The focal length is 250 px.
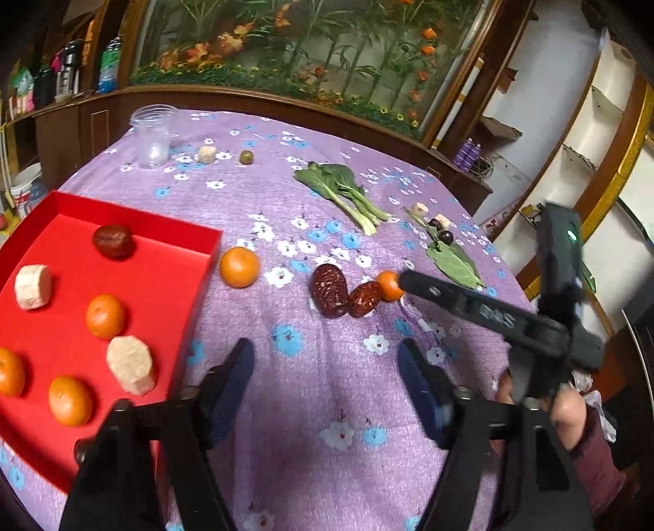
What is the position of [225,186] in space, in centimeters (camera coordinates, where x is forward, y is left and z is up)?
(30.7, 13.6, 12.0)

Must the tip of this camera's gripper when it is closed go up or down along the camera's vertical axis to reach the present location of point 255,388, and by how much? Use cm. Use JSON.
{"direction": "down", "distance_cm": 4.5}

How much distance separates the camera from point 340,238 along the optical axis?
0.979 ft

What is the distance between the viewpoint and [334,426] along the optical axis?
158mm

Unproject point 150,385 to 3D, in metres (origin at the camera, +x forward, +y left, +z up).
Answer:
(0.122, 0.114, -0.071)

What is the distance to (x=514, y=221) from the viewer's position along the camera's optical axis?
3.679 feet

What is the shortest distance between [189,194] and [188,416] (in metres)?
0.287

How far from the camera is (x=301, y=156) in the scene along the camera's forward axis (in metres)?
0.455

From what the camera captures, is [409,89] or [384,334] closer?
[384,334]

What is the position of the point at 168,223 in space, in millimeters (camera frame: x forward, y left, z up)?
(191, 142, 47)

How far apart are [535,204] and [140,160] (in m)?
1.634

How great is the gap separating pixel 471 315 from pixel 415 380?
70 mm

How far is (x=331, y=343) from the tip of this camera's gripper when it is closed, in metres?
0.080

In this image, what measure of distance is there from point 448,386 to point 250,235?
23.8 centimetres

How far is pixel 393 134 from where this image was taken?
48.16 inches

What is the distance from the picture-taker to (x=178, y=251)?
20.7cm

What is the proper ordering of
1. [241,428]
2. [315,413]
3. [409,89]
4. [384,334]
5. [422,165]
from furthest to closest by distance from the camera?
1. [422,165]
2. [409,89]
3. [384,334]
4. [315,413]
5. [241,428]

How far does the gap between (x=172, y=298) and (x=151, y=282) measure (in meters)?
0.027

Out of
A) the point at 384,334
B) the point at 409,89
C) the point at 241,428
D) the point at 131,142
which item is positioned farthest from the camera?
the point at 409,89

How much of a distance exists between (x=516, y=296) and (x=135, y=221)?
24.17 inches

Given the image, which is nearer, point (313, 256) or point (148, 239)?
point (148, 239)

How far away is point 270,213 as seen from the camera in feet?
0.984

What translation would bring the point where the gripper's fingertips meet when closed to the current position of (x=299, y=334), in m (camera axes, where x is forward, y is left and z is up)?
(0.072, 0.022, -0.014)

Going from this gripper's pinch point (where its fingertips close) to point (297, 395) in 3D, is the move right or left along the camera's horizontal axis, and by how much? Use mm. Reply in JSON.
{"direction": "left", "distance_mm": 20}

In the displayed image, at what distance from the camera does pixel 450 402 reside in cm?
6.7

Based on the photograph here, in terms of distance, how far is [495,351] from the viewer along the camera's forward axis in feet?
0.901

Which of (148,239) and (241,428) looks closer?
(241,428)
